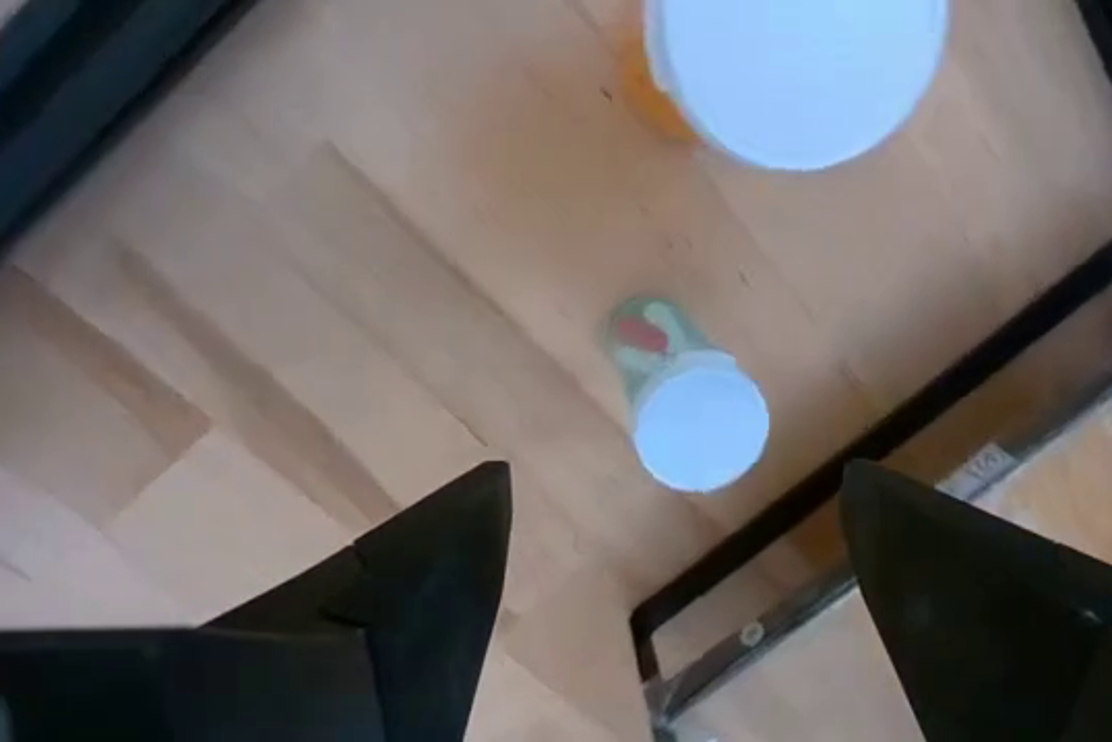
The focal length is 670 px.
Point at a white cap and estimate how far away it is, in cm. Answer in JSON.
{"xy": [794, 75], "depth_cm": 10.1}
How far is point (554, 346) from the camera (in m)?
0.183
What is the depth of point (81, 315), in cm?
16.5
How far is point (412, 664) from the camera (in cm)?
6.9
